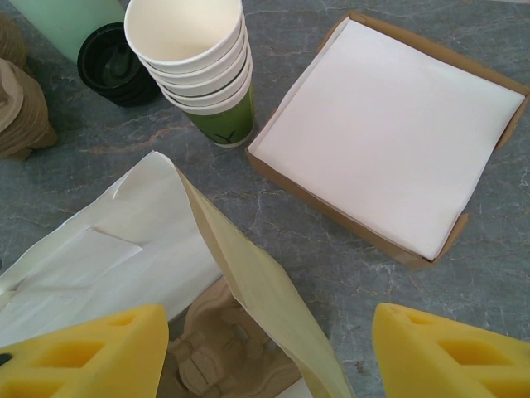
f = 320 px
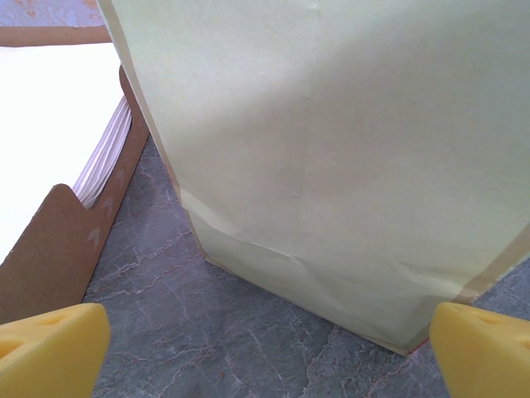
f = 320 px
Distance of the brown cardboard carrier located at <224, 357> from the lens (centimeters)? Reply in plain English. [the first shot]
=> The brown cardboard carrier located at <224, 357> sits about 29.9 cm away.
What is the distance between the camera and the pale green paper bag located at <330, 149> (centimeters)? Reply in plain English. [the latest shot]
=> Somewhere near 7.7 cm.
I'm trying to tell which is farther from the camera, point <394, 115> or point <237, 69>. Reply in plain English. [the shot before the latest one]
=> I think point <394, 115>.
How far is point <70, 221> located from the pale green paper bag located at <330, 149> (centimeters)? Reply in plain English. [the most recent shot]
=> Estimated: 13.2 cm.
